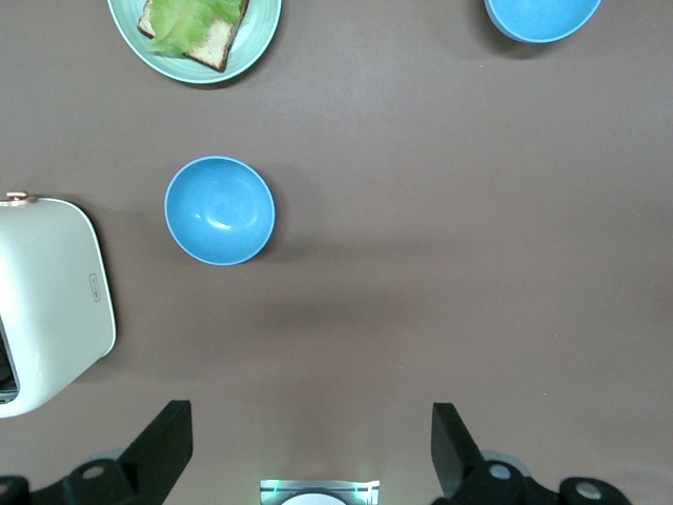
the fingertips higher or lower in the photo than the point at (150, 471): higher
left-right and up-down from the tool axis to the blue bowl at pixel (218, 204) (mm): left 150, then up 98
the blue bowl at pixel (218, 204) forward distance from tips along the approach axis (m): 0.379
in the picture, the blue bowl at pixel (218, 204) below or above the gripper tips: above
